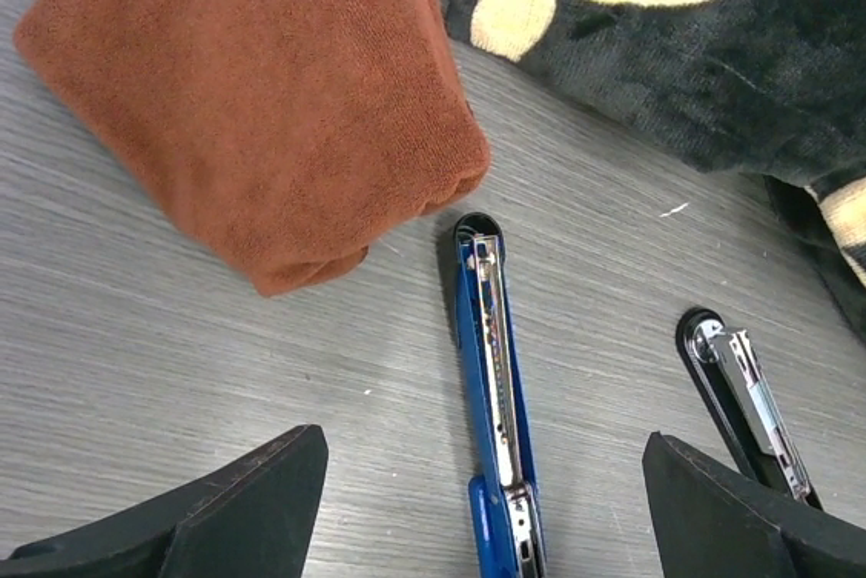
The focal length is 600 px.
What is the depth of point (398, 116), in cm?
21.1
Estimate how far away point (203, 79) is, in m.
0.220
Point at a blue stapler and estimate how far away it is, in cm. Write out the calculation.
Pixel: (502, 492)
Edge pixels: (480, 474), (533, 467)
Size in the image = sqrt((533 - 480)**2 + (474 - 467)**2) = 53 px
Physical size ~ 2.9 cm
Depth = focal length * physical size / size in the image = 600 * 2.9 / 53 = 32.8 cm
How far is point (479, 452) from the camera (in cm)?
32.2
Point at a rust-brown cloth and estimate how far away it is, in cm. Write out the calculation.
Pixel: (287, 129)
Edge pixels: (109, 147), (487, 147)
Size in the image = 487 - 109 = 378 px
Physical size ~ 15.0 cm
Depth = focal length * physical size / size in the image = 600 * 15.0 / 378 = 23.8 cm
